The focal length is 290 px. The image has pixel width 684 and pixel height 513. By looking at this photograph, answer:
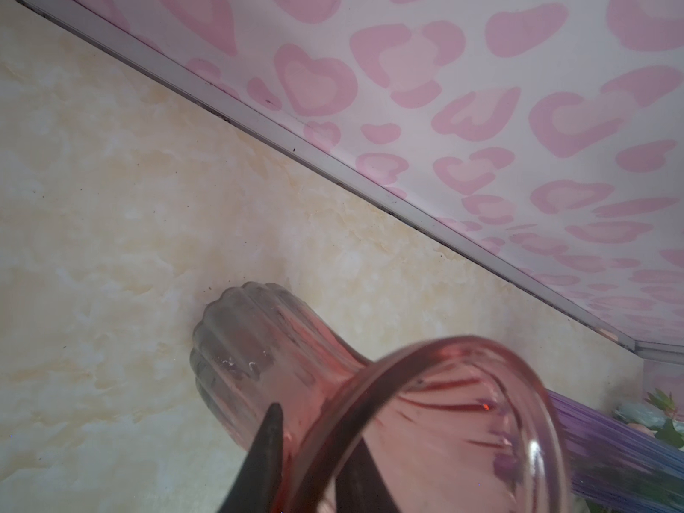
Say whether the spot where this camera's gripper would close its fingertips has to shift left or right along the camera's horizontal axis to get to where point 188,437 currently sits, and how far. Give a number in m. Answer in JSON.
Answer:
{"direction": "left", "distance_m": 0.116}

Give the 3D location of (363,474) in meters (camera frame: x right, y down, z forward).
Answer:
(0.004, 0.046, 0.066)

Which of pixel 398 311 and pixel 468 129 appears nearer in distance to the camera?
pixel 468 129

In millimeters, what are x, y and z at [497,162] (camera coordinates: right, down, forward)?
(143, -83, 291)

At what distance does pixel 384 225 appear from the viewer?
13.83 inches

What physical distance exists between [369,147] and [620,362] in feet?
2.249

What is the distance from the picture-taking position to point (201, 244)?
0.788 ft

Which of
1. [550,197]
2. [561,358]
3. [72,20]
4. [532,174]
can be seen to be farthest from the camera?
[561,358]

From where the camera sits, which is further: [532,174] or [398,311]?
[398,311]

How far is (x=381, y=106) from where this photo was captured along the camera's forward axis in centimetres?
25.5

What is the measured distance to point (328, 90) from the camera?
25.0cm

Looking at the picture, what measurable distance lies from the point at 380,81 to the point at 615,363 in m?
0.715

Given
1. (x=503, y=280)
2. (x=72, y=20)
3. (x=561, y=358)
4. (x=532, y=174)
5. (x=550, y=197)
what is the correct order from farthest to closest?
(x=561, y=358), (x=503, y=280), (x=550, y=197), (x=532, y=174), (x=72, y=20)

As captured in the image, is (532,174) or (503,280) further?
(503,280)

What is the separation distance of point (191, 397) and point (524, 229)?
416 mm

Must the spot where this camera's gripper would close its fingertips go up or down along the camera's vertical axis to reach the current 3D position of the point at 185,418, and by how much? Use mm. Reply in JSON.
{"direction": "down", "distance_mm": 76}

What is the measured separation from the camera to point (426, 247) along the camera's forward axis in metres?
0.385

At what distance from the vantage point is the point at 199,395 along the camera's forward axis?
0.232 m

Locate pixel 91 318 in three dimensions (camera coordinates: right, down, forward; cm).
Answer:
(-19.0, 4.4, 19.5)

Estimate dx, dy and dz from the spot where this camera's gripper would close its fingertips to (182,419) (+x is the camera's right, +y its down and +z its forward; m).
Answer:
(-0.120, 0.076, 0.131)

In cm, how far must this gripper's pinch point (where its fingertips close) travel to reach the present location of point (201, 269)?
18.8

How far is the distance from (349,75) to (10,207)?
0.870 ft

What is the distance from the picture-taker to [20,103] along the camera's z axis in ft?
0.589

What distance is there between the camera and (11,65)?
17.8cm

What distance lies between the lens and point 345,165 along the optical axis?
1.089 ft

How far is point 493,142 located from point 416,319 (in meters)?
0.197

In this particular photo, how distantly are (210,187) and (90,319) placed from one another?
13.6cm
